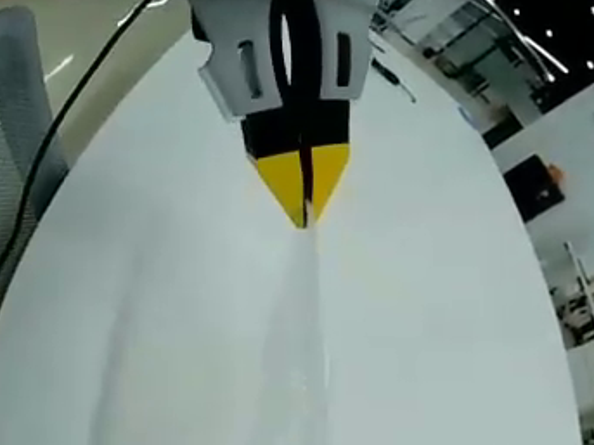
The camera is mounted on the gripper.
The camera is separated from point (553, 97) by 2335 mm.
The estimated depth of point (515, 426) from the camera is 464 mm.
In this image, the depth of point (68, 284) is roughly 232 mm.
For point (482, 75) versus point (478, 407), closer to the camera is point (478, 407).
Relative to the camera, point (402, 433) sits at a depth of 324 mm.
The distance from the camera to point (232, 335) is 287 mm.
